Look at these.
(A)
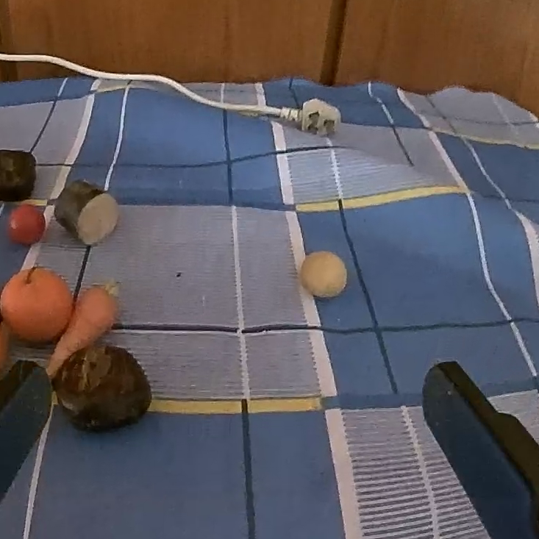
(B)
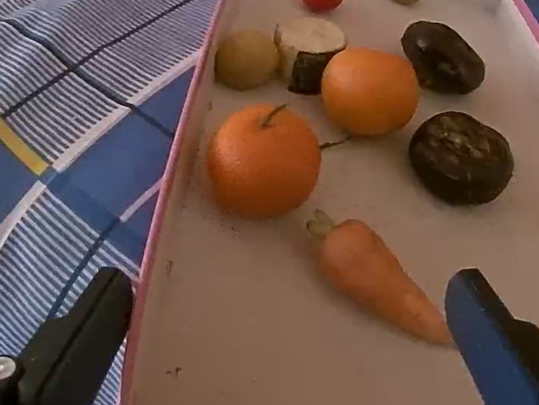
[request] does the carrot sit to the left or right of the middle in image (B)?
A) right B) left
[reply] A
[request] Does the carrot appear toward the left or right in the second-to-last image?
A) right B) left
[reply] B
